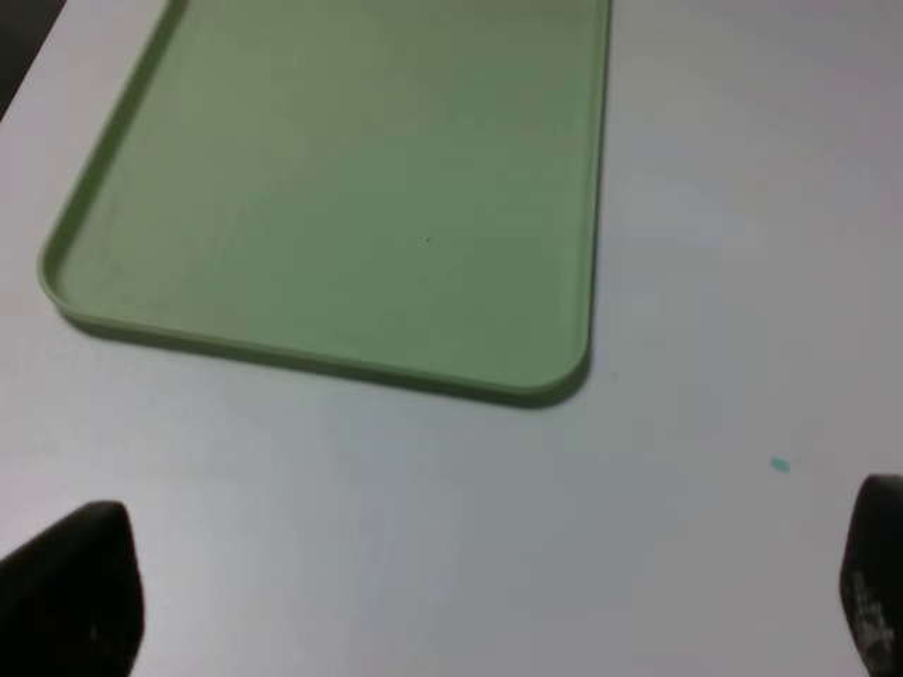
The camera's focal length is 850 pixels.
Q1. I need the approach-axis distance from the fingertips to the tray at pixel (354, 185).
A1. 14 inches

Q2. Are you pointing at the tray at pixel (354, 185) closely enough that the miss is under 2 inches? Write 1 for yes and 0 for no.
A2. 0

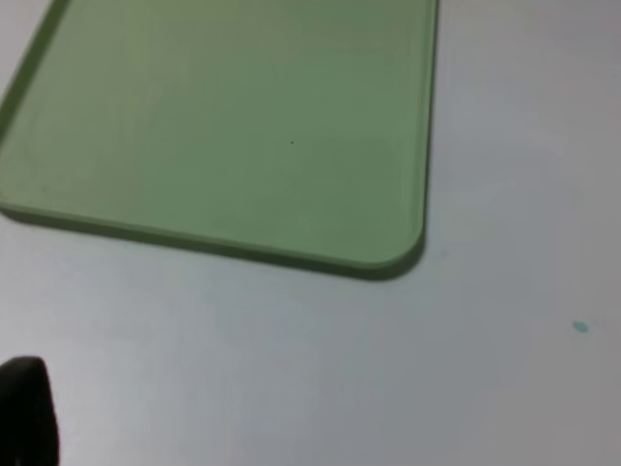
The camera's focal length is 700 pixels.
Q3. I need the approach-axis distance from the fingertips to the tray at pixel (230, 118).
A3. 14 inches

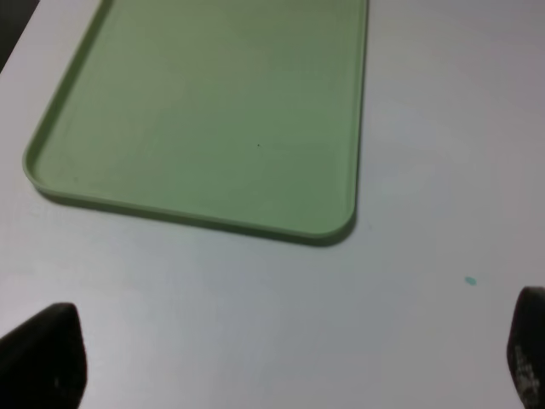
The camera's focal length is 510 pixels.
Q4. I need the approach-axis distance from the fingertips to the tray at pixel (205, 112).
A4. 14 inches

